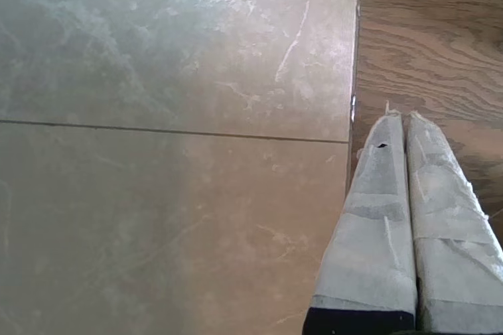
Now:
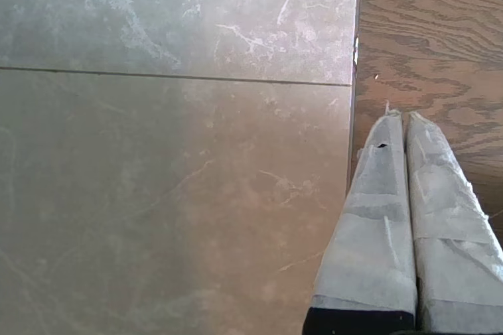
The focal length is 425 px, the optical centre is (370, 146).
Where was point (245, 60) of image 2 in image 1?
[242, 117]
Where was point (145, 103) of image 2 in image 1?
[143, 157]
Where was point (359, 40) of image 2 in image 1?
[356, 98]
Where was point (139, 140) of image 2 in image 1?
[136, 194]
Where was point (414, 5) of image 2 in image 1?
[410, 64]
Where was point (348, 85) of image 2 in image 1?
[345, 142]
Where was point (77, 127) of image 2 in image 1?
[74, 180]
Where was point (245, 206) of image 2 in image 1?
[242, 260]
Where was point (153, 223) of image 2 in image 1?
[150, 276]
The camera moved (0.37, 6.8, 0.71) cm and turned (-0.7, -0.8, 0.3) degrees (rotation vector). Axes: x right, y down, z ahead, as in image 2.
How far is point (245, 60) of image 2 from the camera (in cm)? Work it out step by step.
Same point in image 1: (242, 117)
Lens distortion: small
Corrected for the turn = (242, 117) rotated by (0.7, 0.8, -0.3) degrees = (248, 113)
Parallax in y = 113 - 60 = 53 px
Pixels from centre = 113 - 146 = -33 px
Depth = (focal length * move down - pixels from centre * move ahead) / parallax = (425 * 6.8 - (-33) * 0.71) / 53 = (2890 - (-23.43)) / 53 = 2913.43 / 53 = 55.0 cm
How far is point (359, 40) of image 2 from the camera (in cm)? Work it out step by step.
Same point in image 1: (356, 98)
Lens distortion: small
Corrected for the turn = (356, 98) rotated by (0.7, 0.8, -0.3) degrees = (362, 93)
Parallax in y = 93 - 40 = 53 px
Pixels from centre = 93 - 146 = -53 px
Depth = (focal length * move down - pixels from centre * move ahead) / parallax = (425 * 6.8 - (-53) * 0.71) / 53 = (2890 - (-37.63)) / 53 = 2927.63 / 53 = 55.2 cm
